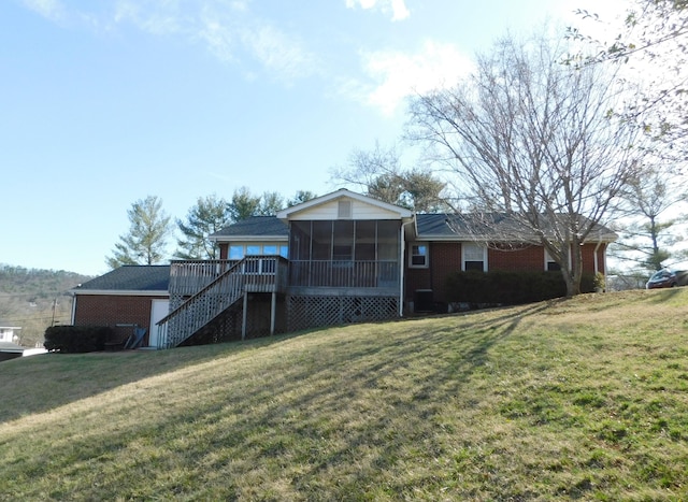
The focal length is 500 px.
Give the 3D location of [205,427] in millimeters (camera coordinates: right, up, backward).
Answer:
(-1816, -2318, -6535)

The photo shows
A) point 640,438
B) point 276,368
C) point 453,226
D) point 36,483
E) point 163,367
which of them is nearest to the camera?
point 640,438

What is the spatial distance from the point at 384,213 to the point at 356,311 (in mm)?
3456

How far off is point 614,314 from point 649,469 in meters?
7.68

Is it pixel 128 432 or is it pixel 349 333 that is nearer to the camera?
pixel 128 432

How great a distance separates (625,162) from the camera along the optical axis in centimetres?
1338

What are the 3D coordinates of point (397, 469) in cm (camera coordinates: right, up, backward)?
(52, -212, -482)

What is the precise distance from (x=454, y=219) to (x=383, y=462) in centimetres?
1613

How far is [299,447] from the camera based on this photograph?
5.58 metres

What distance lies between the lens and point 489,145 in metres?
15.5

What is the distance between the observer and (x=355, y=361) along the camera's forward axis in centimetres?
890

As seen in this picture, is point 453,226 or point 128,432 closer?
point 128,432

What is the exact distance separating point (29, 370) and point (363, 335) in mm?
9466

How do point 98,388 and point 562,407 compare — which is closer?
point 562,407

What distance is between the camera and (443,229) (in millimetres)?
19922

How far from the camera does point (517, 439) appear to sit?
507 centimetres

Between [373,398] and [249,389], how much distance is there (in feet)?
7.41

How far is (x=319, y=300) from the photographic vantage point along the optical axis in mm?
16984

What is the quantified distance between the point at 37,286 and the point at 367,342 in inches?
2565

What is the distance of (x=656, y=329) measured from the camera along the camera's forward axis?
8.76m

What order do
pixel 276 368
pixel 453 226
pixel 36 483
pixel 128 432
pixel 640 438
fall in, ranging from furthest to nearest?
1. pixel 453 226
2. pixel 276 368
3. pixel 128 432
4. pixel 36 483
5. pixel 640 438

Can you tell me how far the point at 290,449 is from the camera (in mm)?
5559

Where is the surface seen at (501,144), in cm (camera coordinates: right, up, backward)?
(481, 325, -1519)
